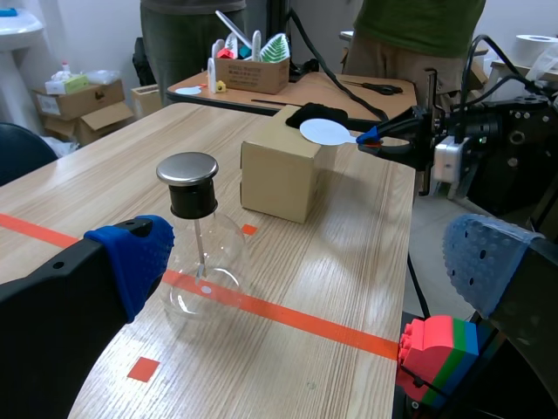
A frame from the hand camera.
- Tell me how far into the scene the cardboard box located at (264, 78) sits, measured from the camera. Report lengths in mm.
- Roughly 944 mm.
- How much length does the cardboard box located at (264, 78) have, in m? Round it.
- I make the cardboard box located at (264, 78) about 0.21 m.
